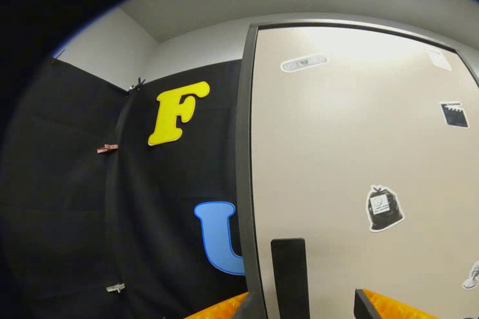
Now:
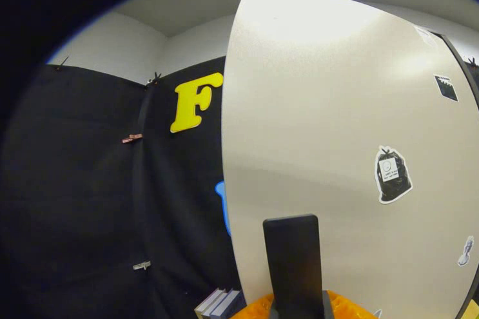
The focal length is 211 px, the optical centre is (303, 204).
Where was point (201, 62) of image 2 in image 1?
[187, 70]
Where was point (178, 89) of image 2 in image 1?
[160, 97]
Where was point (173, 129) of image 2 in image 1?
[151, 141]
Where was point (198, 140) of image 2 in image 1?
[178, 155]
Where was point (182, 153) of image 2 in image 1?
[160, 169]
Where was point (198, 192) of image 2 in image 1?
[175, 213]
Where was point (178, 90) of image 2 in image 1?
[160, 98]
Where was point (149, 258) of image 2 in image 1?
[123, 280]
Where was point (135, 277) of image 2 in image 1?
[109, 299]
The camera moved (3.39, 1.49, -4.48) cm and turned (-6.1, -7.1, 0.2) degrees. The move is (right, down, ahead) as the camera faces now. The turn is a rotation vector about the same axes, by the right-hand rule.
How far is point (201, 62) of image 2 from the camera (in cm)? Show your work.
Match in image 1: (187, 70)
Lens distortion: too large to triangulate
Depth by eye ≈ 66.1 cm
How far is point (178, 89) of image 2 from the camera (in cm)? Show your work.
Match in image 1: (160, 97)
Lens distortion: too large to triangulate
Depth by eye ≈ 68.3 cm
